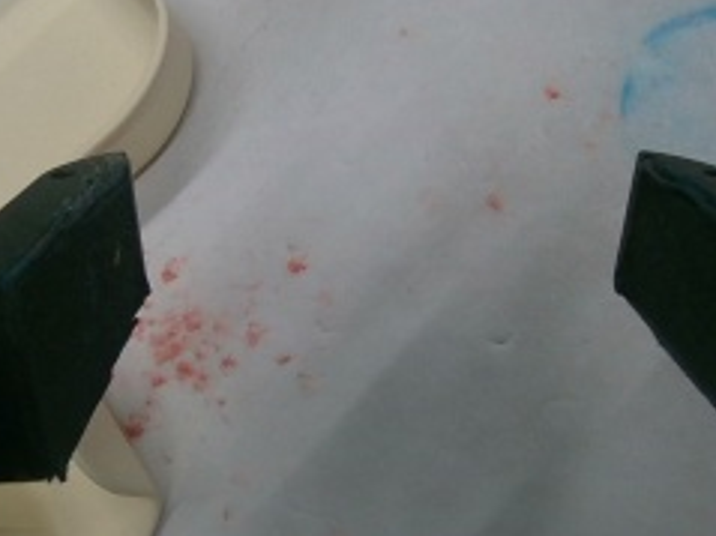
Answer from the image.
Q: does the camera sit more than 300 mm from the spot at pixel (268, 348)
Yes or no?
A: no
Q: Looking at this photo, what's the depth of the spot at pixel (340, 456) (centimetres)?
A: The depth is 13.1 cm.
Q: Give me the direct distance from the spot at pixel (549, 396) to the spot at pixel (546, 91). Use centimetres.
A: Approximately 6.8 cm.
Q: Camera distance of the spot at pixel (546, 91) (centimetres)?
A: About 14.5 cm.
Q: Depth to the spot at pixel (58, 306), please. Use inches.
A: Approximately 3.1 in.
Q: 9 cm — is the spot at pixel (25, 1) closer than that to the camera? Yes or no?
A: no
